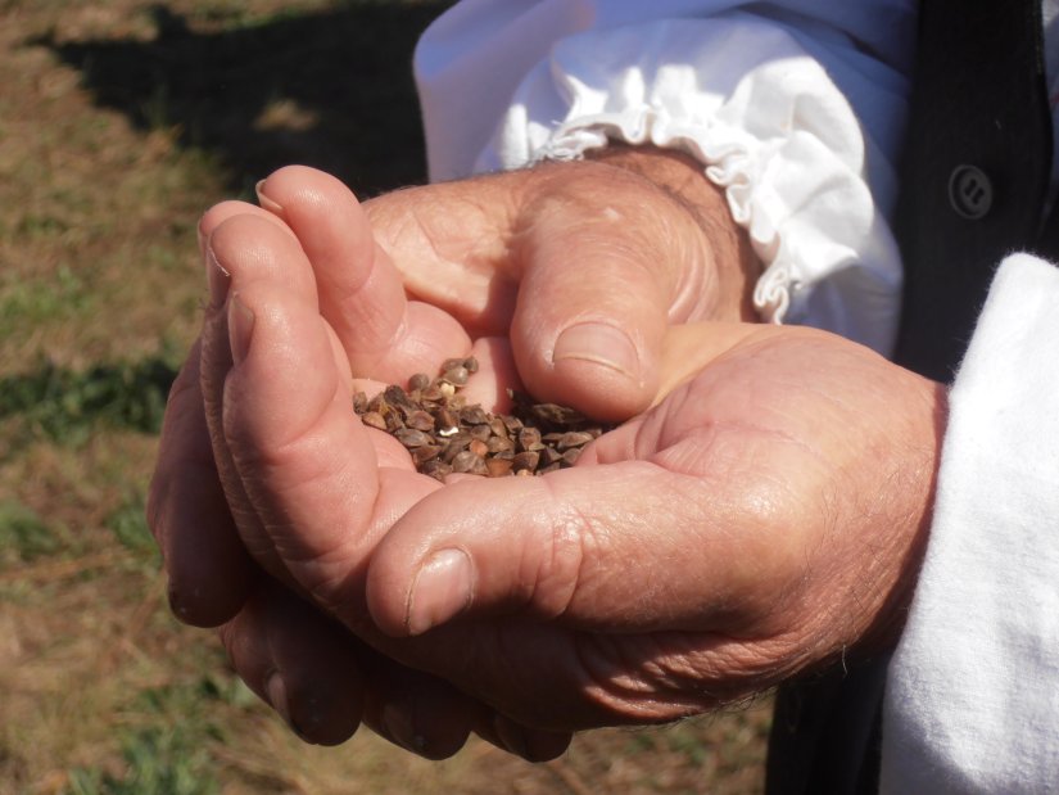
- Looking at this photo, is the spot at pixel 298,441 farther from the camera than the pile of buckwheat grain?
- No
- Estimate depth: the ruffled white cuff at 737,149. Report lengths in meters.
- 0.415 m
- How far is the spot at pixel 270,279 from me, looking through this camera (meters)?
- 0.319 m
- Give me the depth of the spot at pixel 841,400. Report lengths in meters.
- 0.331 m
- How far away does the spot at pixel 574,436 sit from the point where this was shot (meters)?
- 0.358 m
